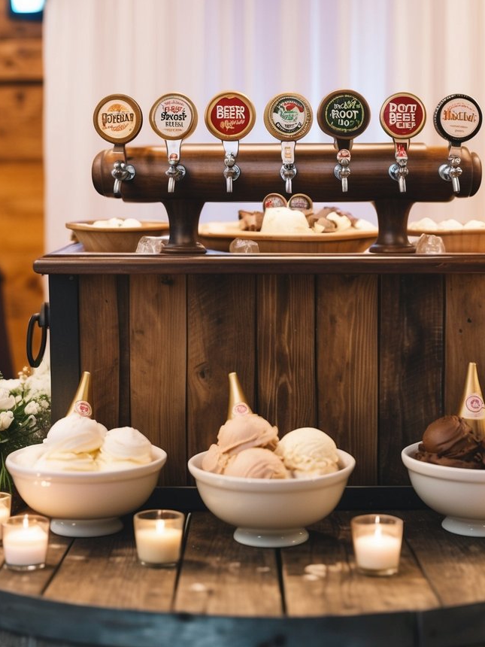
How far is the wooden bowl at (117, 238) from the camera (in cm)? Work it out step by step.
Edges: (66, 229), (168, 229)
Real size ~ 22.9 cm
Apparent size = 168 - 66 = 102 px
Focal length ~ 970 px
Depth = focal length * real size / apparent size = 970 * 22.9 / 102 = 217.8 cm
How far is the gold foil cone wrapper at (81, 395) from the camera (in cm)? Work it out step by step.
Edges: (84, 371), (81, 416)
Real size ~ 8.4 cm
Apparent size = sqrt((84 - 81)**2 + (416 - 371)**2) = 45 px
Depth = focal length * real size / apparent size = 970 * 8.4 / 45 = 181.1 cm
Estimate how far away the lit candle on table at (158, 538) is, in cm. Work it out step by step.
Edges: (159, 509), (159, 567)
Real size ~ 9.3 cm
Apparent size = 567 - 509 = 58 px
Depth = focal length * real size / apparent size = 970 * 9.3 / 58 = 155.5 cm
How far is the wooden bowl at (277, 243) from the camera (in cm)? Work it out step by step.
Edges: (199, 238), (372, 243)
Real size ~ 36.1 cm
Apparent size = sqrt((372 - 199)**2 + (243 - 238)**2) = 173 px
Depth = focal length * real size / apparent size = 970 * 36.1 / 173 = 202.4 cm
